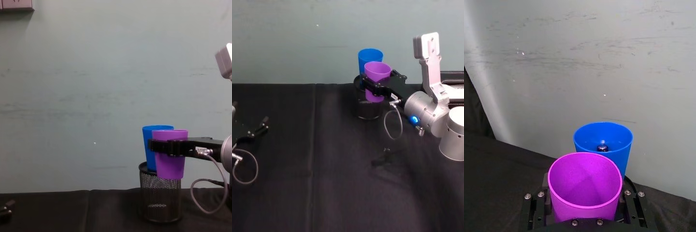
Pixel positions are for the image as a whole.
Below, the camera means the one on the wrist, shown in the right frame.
Q: From this vantage point, how far off is the surface at (x=564, y=102)? A rough figure will do.
A: 73 cm
Q: Tell me how far into the scene the blue cup seen at (x=603, y=141) sits, measured from the camera. A rough figure will do.
A: 25 cm
Q: What's the camera depth reading for the surface at (x=580, y=124)? A rough figure will do.
A: 75 cm
Q: Give me the range from the camera to the purple cup seen at (x=585, y=187). A rough figure will do.
A: 15 cm
Q: what depth is the surface at (x=518, y=139) at
A rough figure will do.
A: 101 cm
Q: Could you check which is nearer to the camera, the surface at (x=678, y=221) or the surface at (x=628, y=40)?
A: the surface at (x=678, y=221)
Q: Find the real distance, not the image one, between the blue cup seen at (x=603, y=141) and the purple cup seen at (x=585, y=187). A rough figure will do.
A: 10 cm
